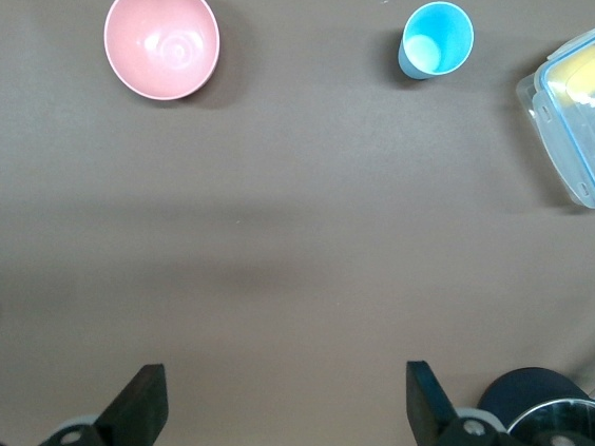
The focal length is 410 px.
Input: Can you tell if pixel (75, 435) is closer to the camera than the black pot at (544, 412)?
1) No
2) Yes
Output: 2
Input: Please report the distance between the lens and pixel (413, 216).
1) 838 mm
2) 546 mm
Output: 2
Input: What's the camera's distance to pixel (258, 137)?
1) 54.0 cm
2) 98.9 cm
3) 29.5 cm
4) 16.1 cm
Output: 1
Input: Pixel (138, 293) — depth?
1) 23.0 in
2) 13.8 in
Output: 1
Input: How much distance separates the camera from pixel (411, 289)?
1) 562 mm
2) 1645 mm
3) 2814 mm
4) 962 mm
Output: 1
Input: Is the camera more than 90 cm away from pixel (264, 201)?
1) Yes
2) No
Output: 2
